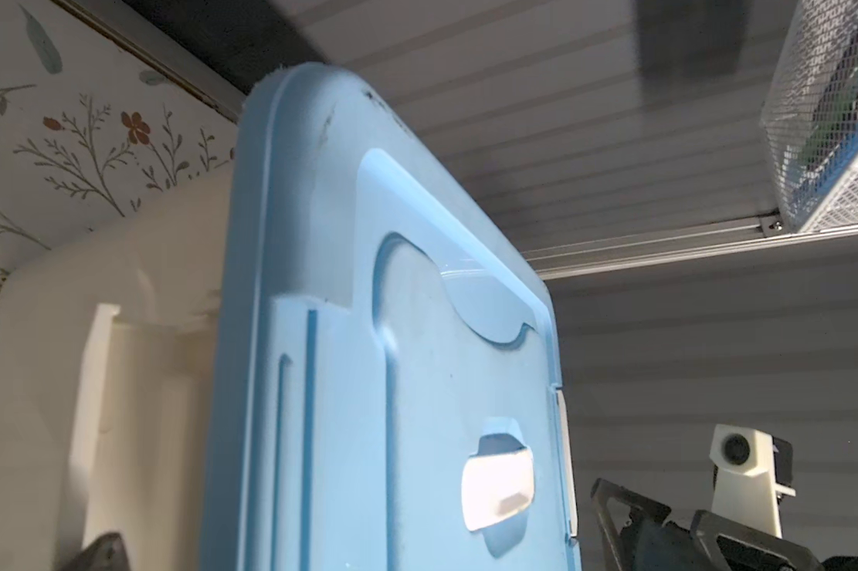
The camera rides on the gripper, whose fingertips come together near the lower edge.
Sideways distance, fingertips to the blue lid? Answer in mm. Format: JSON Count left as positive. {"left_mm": -2}
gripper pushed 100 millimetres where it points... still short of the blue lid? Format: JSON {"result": false}
